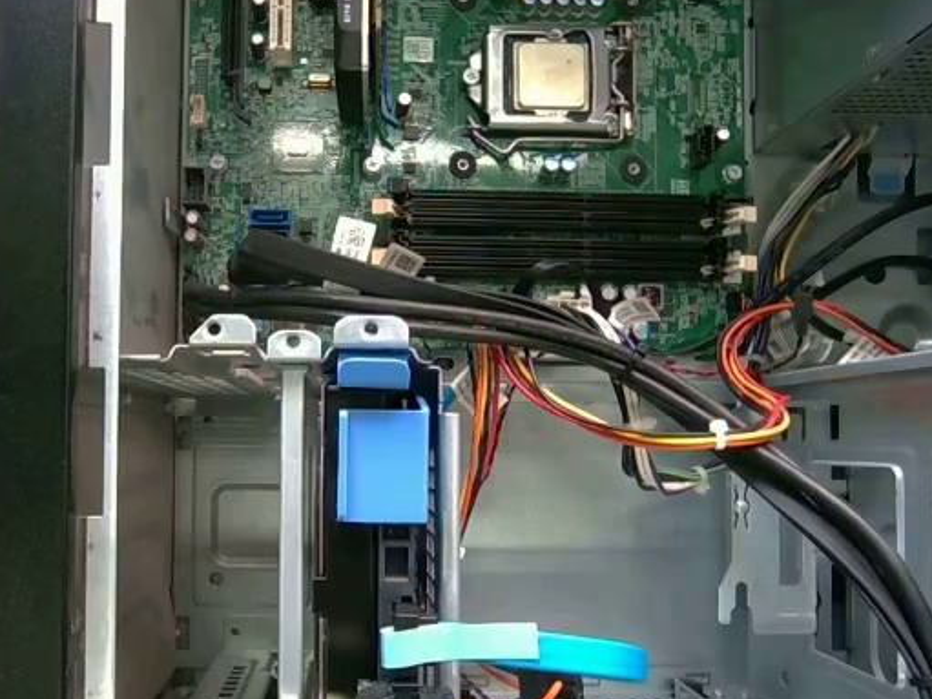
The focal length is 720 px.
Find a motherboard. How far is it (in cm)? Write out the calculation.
Location: (533, 134)
Endpoints: (186, 165), (745, 165)
Size in pixels = 745 - 186 = 559 px
Actual size ≈ 24.4 cm
Distance from the camera = focal length × actual size / size in pixels = 720 × 24.4 / 559 = 31.4 cm
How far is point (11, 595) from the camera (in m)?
0.147
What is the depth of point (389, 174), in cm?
31.0
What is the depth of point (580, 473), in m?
0.326
